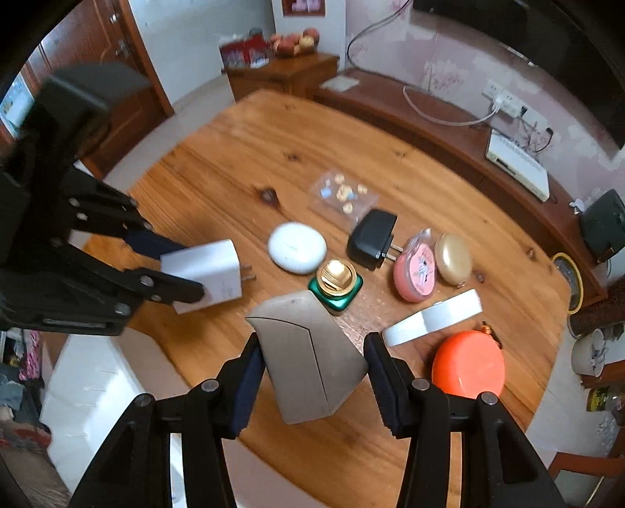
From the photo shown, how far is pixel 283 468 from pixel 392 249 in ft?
0.770

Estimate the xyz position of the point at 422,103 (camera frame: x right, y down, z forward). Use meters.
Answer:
(0.478, -0.777, 0.799)

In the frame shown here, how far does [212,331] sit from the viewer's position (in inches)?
8.26

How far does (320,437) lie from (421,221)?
24.0 cm

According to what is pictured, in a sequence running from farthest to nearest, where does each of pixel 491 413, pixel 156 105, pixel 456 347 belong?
1. pixel 156 105
2. pixel 456 347
3. pixel 491 413

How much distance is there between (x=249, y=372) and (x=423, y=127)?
982 millimetres

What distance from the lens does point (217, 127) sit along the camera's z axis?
1.050 ft

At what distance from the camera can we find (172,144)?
4.323 feet

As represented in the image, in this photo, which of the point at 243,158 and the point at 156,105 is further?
the point at 156,105

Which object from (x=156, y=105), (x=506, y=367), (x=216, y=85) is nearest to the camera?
(x=506, y=367)

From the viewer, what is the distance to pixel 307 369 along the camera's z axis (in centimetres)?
10.2

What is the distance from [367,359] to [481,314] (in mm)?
174

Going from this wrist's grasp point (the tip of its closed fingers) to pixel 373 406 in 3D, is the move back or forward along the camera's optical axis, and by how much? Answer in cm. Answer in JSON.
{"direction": "forward", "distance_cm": 5.4}

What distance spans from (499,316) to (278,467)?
267mm

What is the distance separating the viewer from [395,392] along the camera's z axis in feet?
0.246

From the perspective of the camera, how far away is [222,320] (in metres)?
0.214

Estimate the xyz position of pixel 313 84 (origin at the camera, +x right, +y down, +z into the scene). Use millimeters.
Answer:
(-12, -898, 865)

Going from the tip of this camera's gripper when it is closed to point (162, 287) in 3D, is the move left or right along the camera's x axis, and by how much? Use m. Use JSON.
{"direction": "left", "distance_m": 0.092}

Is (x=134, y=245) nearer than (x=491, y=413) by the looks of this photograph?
No

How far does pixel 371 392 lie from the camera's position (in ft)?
0.615

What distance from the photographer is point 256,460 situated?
161 millimetres

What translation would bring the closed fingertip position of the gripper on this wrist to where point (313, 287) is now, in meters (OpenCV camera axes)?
(-0.003, -0.028, 0.065)

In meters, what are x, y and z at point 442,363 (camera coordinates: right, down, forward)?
(0.098, 0.068, 0.162)

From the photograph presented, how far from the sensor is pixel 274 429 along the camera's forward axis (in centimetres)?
17.8

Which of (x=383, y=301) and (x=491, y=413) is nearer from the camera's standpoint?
(x=491, y=413)

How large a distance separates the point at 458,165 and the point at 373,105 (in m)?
0.417

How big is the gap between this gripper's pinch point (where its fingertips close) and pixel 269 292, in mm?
105
